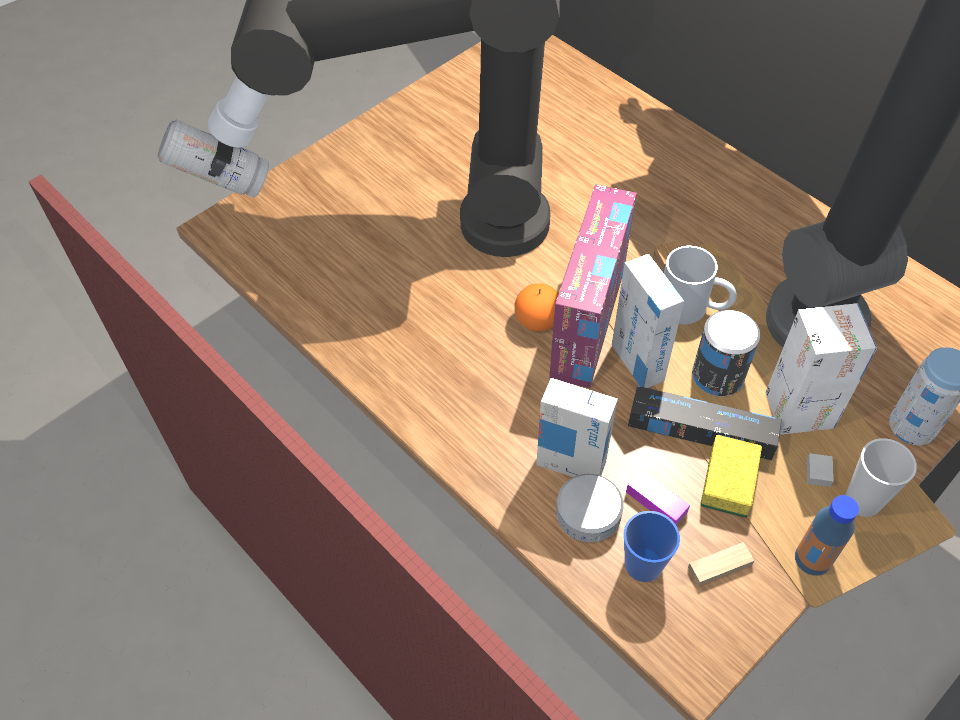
lens-to-can at column 589, row 507 distance - 1.3 meters.
3D distance between the box at column 702, row 420 and the cup at column 884, row 467 - 0.2 meters.
estimated depth of the point at column 882, row 344 - 1.5 meters.
line length the can at column 589, row 507 to the point at column 121, row 444 - 1.3 meters.
the box at column 702, row 420 depth (from camera) - 1.3 meters.
